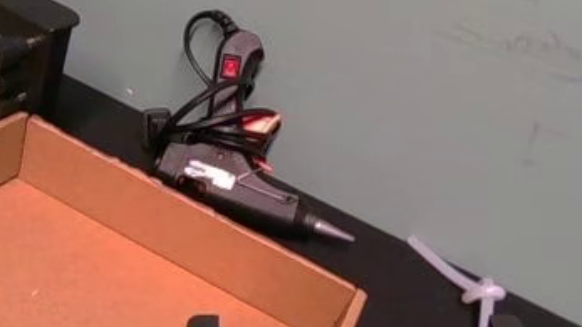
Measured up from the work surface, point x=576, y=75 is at 15 centimeters.
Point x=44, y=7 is 9 centimeters above the work surface.
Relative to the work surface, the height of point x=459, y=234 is 2 centimeters.
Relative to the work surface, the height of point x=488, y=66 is 13 centimeters.
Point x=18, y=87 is 5 centimeters above the work surface.
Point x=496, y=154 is 8 centimeters above the work surface.
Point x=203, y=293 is 0 centimeters above the work surface.
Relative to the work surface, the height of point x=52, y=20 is 9 centimeters.
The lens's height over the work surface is 24 centimeters.
